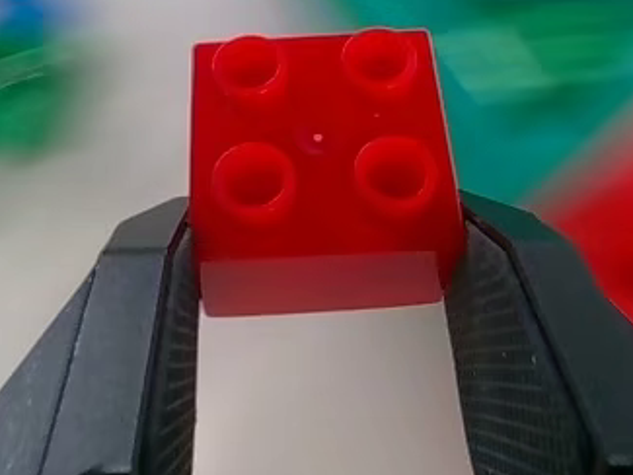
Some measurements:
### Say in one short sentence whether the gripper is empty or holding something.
The gripper is holding a red toy block between its fingers.

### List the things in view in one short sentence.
A red toy block with four round studs is between two dark gripper fingers, with blurry green, blue and red shapes behind it.

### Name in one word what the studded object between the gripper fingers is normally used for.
Building

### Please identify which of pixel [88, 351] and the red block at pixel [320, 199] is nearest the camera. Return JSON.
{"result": "pixel [88, 351]"}

